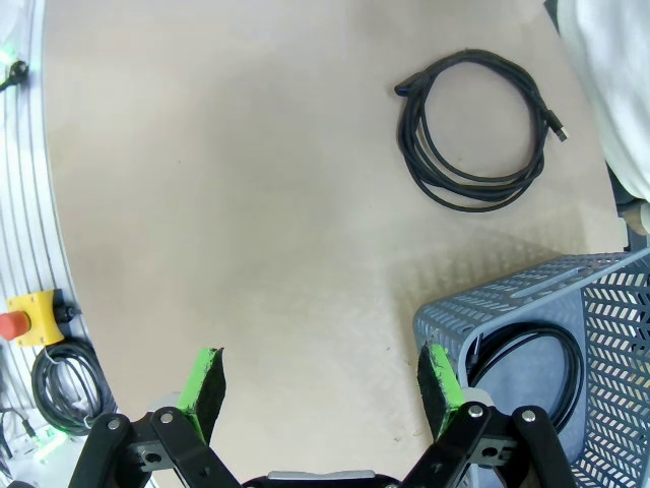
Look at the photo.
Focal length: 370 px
the spot at pixel x=523, y=65 distance from lens: 327 mm.
3D distance between the spot at pixel x=409, y=327 and the spot at pixel x=341, y=120: 198 mm.
the spot at pixel x=198, y=167 range from camera: 309 mm.
the spot at pixel x=590, y=474 observed depth: 312 mm.
